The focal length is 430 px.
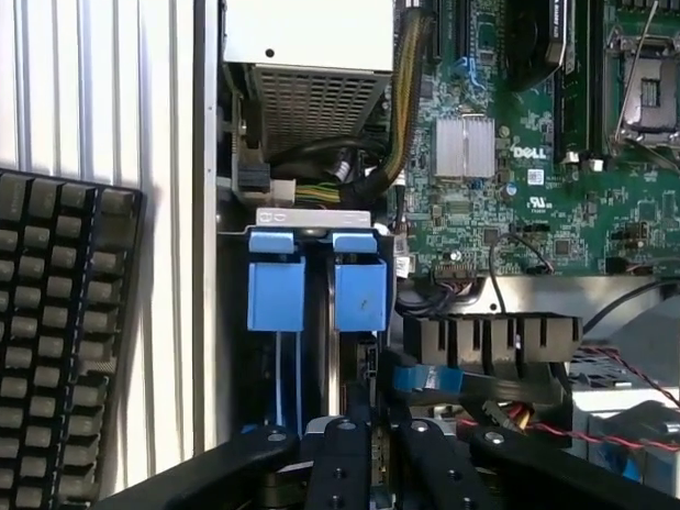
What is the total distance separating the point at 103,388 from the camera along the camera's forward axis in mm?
286

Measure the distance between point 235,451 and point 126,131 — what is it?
11.43 inches

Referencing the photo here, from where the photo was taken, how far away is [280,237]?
163 millimetres

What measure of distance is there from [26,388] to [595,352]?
0.40m

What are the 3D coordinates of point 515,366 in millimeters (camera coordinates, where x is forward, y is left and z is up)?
(246, -101, -64)

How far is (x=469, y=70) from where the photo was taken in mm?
308

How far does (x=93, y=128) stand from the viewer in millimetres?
312

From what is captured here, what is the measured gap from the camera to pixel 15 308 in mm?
278

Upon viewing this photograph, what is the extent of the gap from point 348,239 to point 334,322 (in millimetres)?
35

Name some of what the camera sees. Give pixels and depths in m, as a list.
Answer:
- black keyboard [55, 345]: 0.273 m
- disk [360, 298]: 0.172 m

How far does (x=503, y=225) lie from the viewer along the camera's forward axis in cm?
32.6

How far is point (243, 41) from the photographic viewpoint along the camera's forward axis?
0.512 feet

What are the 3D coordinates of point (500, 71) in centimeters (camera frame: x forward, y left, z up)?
(32.5, -12.1, 13.8)

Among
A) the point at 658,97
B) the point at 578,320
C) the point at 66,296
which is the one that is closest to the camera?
the point at 578,320

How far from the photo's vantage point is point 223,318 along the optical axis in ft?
0.53

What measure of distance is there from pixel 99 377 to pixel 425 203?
0.841ft

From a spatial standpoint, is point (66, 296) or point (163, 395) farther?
point (163, 395)

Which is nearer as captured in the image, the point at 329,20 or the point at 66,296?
the point at 329,20
